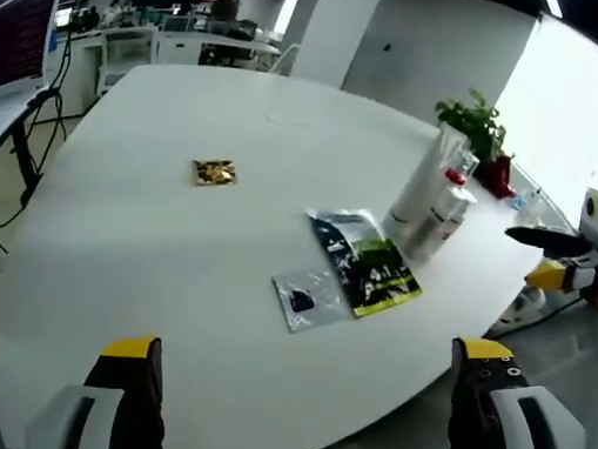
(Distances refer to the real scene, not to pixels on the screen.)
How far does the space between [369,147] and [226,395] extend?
63.0 centimetres

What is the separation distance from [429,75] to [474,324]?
3020 millimetres

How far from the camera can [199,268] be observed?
0.763 feet

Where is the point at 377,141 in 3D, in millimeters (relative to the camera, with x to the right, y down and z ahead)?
(234, -249, 691)

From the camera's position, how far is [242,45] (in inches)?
75.39

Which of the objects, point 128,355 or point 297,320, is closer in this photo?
point 128,355

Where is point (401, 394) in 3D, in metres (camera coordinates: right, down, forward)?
(0.101, 0.169, 0.190)

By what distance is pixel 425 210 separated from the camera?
1.035 ft

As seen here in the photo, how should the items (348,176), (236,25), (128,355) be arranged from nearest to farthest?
(128,355), (348,176), (236,25)

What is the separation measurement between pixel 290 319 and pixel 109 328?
0.565 feet

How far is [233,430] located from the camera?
13.6 cm

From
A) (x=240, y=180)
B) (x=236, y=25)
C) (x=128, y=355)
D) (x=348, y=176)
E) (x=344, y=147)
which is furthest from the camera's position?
(x=236, y=25)

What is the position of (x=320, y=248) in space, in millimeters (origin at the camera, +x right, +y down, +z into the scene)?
(26, 29, 302)

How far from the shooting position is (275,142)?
470 millimetres

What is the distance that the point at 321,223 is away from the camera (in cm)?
33.4

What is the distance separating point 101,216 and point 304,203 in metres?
0.277

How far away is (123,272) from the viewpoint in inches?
7.77

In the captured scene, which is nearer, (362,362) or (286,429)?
(286,429)

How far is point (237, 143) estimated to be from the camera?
16.81 inches

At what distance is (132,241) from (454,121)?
1.170m

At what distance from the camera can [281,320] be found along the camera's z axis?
0.221 metres

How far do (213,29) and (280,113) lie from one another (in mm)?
3371

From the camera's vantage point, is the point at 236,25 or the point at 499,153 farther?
the point at 236,25
